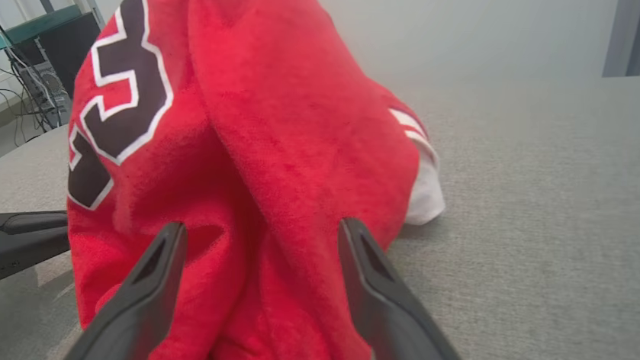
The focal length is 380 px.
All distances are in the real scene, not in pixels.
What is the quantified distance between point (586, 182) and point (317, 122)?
193 mm

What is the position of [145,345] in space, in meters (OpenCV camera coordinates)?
(-0.035, 0.033, 0.069)

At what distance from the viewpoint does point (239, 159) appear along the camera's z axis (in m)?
0.111

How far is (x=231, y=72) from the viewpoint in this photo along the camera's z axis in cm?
11.5

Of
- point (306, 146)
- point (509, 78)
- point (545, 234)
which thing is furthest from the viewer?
point (509, 78)

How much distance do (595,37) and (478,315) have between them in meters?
0.605

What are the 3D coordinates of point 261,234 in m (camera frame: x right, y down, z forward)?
(-0.022, 0.020, 0.138)

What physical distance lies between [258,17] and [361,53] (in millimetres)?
616

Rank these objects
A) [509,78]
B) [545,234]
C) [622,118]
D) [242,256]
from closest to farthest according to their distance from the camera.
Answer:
[242,256]
[545,234]
[622,118]
[509,78]

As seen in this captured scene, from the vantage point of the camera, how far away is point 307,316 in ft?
0.409

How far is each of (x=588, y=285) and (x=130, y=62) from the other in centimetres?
21.4

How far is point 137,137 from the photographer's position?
12.1 centimetres

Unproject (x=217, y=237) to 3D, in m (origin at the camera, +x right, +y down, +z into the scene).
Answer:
(-0.038, 0.021, 0.135)

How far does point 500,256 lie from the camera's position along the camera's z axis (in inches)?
7.89

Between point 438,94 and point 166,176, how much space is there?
31.7 centimetres

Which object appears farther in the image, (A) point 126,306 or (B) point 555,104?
(B) point 555,104

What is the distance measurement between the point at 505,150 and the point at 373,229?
0.185 metres

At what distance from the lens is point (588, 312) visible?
171 millimetres

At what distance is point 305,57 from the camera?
0.409ft

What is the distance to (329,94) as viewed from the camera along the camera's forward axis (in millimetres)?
127

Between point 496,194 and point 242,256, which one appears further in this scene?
point 496,194

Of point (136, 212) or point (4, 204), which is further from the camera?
point (4, 204)

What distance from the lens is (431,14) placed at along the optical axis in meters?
0.647
